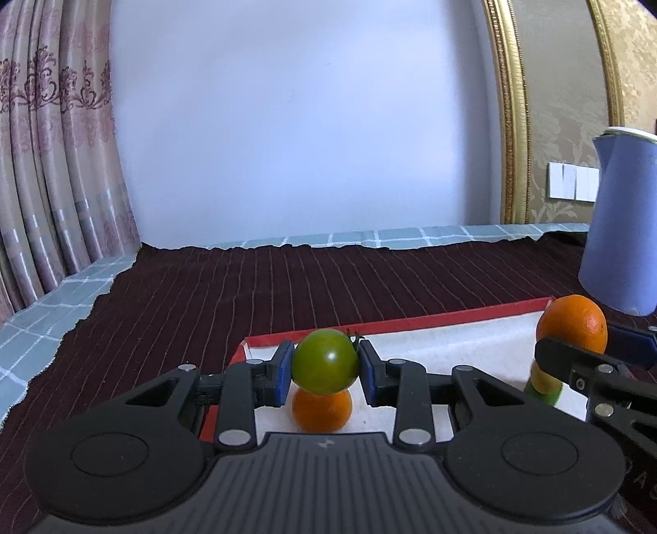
### the depth at the spot at [317, 90] (inches)? Leave out the unit.
28.4

### Hey, which is nearer the camera, the spot at [267, 60] or the spot at [476, 36]?
spot at [476, 36]

### What depth would a depth sensor at the camera report for the spot at [444, 171] (inches)? Leave out the unit.
29.5

### Say which is nearer to the lens: the spot at [178, 306] or the spot at [505, 217].
spot at [178, 306]

### How far from the camera would you say the spot at [281, 277] is (inches)? Leave out the unit.
17.6

